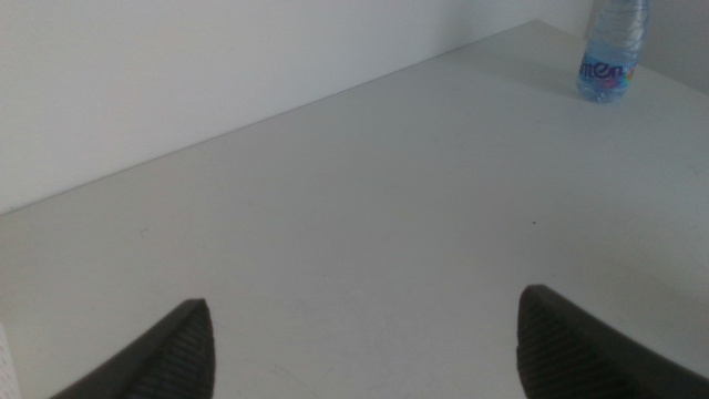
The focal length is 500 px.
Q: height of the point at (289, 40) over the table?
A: Approximately 9.7 cm.
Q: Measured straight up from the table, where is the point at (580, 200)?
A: Approximately 0.0 cm.
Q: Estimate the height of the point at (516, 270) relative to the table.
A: Approximately 0.0 cm.
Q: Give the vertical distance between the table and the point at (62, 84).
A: Approximately 12.7 cm.
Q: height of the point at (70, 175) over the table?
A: Approximately 1.7 cm.
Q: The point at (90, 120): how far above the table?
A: Approximately 7.7 cm.
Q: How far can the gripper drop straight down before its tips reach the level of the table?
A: Approximately 27.3 cm.
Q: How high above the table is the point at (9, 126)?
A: Approximately 10.1 cm.
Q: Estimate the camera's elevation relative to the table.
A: Approximately 37.7 cm.
